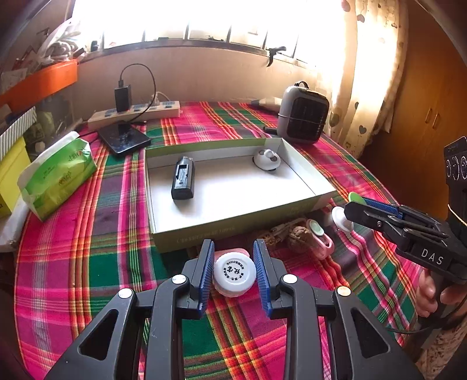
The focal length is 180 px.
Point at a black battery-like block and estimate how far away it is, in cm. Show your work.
Position in the image: (184, 177)
Edges: (173, 177), (194, 179)
Apparent size = √((194 - 173)² + (179 - 177)²) = 21 px
True size ≈ 2.6 cm
Distance from the camera = focal length × true size / apparent size = 180 × 2.6 / 21 = 22.3 cm
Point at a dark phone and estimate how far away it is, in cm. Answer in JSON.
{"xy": [122, 139], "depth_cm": 29.0}
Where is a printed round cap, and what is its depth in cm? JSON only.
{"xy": [234, 276], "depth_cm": 9.9}
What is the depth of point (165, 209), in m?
0.20
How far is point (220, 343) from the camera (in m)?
0.12
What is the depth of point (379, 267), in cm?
18.4
